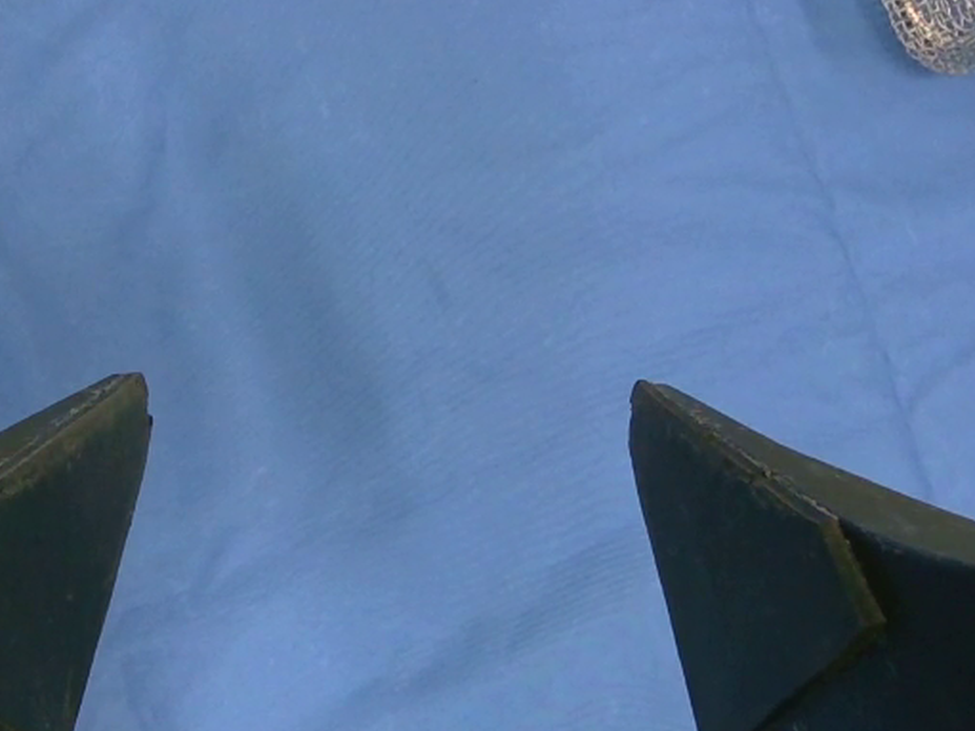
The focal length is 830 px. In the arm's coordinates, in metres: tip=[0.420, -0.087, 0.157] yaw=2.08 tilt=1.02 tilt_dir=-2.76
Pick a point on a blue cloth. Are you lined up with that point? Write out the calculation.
Blue cloth: pixel (403, 136)
Spot straight below the gripper: (314, 406)
Offset right in the image ≈ 0.030 m
Offset up in the image ≈ 0.094 m
Image right, in the arm's axes = (cos(yaw), sin(yaw)) = (cos(2.08), sin(2.08)) = (-0.487, 0.873)
Image up, in the arm's axes = (-sin(yaw), cos(yaw)) = (-0.873, -0.487)
Move = offset right × image right + offset up × image up = 0.030 × (-0.487, 0.873) + 0.094 × (-0.873, -0.487) = (-0.097, -0.020) m
Target = tip + move = (0.420, -0.087) + (-0.097, -0.020) = (0.323, -0.107) m
Distance to move = √((-0.097)² + (-0.020)²) = 0.099 m
Lined up (within 0.02 m)? 0.099 ≥ 0.02, so no
